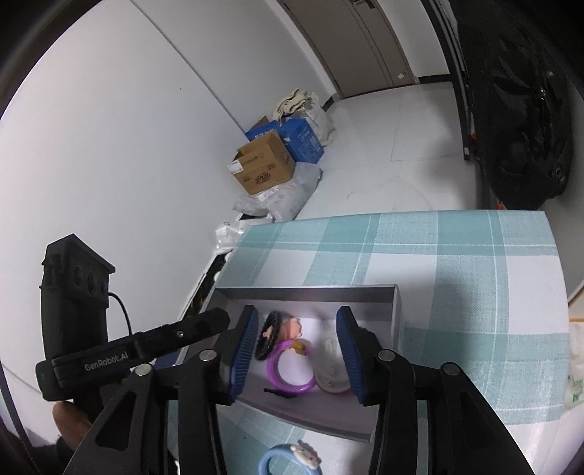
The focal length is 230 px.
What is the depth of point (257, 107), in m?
1.223
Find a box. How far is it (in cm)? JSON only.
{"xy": [262, 164], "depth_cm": 99.5}
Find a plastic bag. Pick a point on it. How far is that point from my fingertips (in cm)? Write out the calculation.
Where the fingertips would meet: at (299, 315), depth ≈ 12.9 cm
Plastic bag: at (284, 200), depth ≈ 100.3 cm
Ahead = object depth - fingertip depth = 100.3 - 12.9 = 87.4 cm
Right of the fingertips ≈ -6.1 cm
Down from the fingertips ≈ -27.8 cm
Distance = √(ahead² + right² + down²) = √(87.4² + (-6.1)² + (-27.8)²) = 91.9 cm
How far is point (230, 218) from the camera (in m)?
1.146
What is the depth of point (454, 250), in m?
0.177
